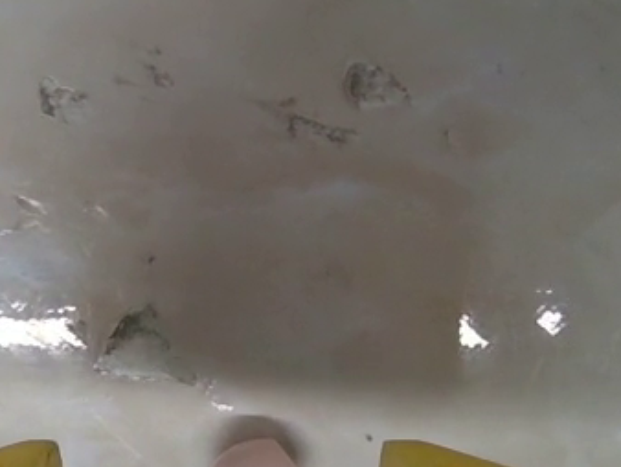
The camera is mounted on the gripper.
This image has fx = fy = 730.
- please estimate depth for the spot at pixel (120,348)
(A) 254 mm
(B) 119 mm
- (B)
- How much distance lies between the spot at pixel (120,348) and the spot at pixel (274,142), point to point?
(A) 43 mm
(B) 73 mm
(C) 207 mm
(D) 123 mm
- (A)
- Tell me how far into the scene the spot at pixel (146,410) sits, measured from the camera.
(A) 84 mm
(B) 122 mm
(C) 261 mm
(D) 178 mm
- (B)
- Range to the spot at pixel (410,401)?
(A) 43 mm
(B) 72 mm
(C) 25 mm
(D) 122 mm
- (D)
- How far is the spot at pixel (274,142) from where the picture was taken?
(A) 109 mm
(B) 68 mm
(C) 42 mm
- (A)
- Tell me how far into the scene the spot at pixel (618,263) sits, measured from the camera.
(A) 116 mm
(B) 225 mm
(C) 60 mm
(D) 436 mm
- (A)
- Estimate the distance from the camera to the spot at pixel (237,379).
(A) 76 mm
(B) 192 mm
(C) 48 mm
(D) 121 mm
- (D)
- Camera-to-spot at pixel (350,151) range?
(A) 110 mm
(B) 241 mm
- (A)
